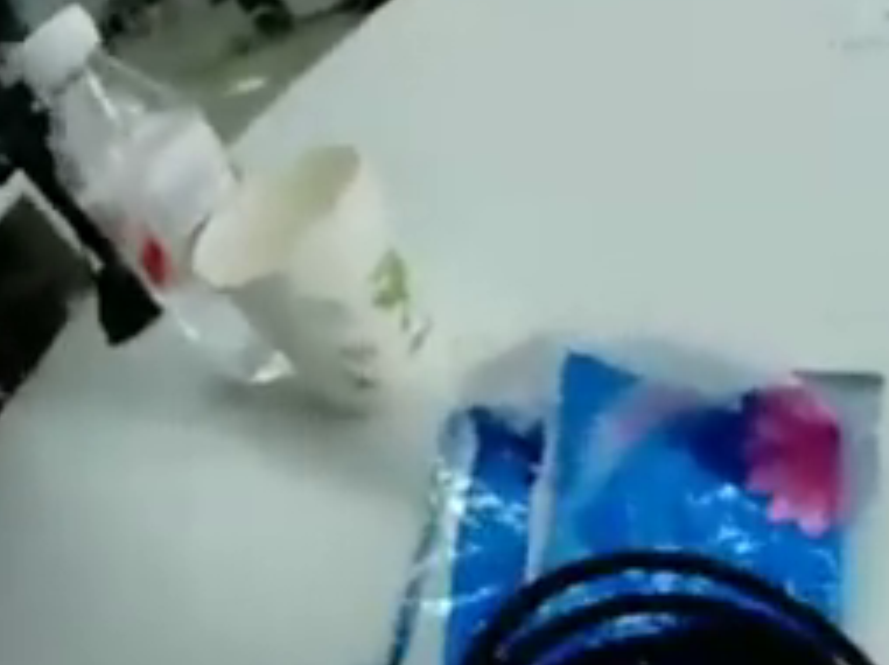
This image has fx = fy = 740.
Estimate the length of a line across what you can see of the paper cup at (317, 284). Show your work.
True size ≈ 5.6 cm
Opposite edges: (263, 337), (387, 218)
Apparent size = √((387 - 263)² + (337 - 218)²) = 172 px
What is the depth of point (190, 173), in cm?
25.6
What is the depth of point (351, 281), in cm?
23.5
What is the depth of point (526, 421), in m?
0.196
